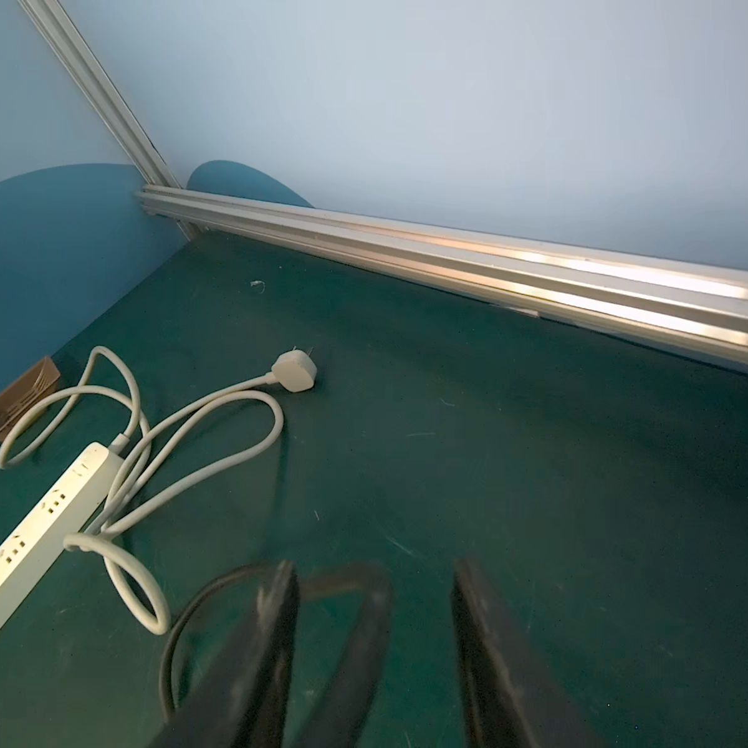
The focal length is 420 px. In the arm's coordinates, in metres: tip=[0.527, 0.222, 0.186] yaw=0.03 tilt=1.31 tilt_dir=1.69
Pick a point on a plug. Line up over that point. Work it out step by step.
Plug: at (293, 369)
Going straight down, the gripper lands at: (476, 726)
Error right in the image ≈ -0.116 m
Error up in the image ≈ 0.235 m
Image right, in the arm's axes = (cos(yaw), sin(yaw)) = (cos(0.03), sin(0.03)) = (1.000, 0.030)
Image up, in the arm's axes = (-sin(yaw), cos(yaw)) = (-0.030, 1.000)
Move = error right · image right + error up · image up = -0.116 · (1.000, 0.030) + 0.235 · (-0.030, 1.000) = (-0.123, 0.232) m
New position = tip + move = (0.527, 0.222) + (-0.123, 0.232) = (0.404, 0.454) m
Distance to move = √((-0.123)² + 0.232²) = 0.263 m
Lined up before the move (within 0.02 m)? 0.263 ≥ 0.02, so no
